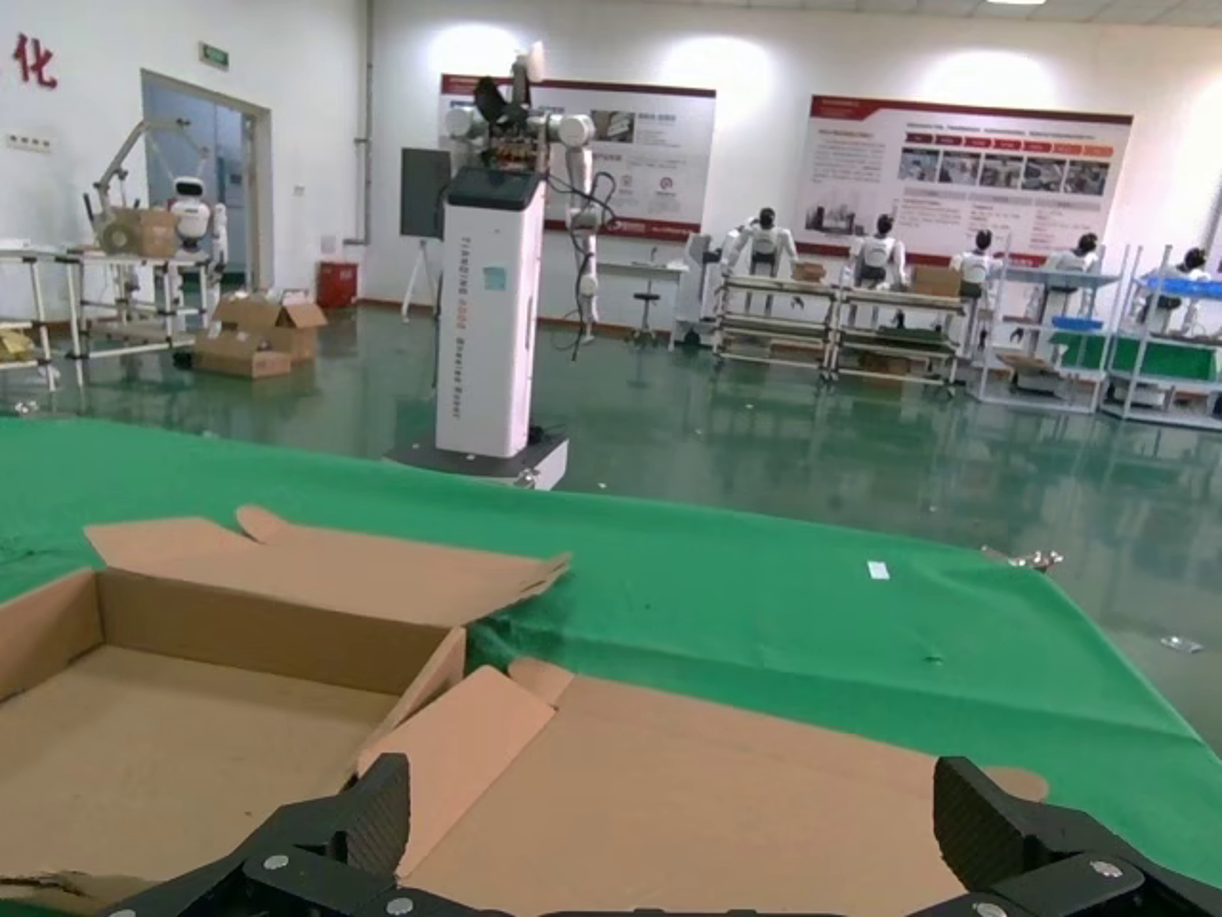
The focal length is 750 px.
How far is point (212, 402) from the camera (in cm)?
396.8
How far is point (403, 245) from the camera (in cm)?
678.9
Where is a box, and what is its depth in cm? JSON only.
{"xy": [930, 281], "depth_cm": 568.8}
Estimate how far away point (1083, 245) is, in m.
5.778
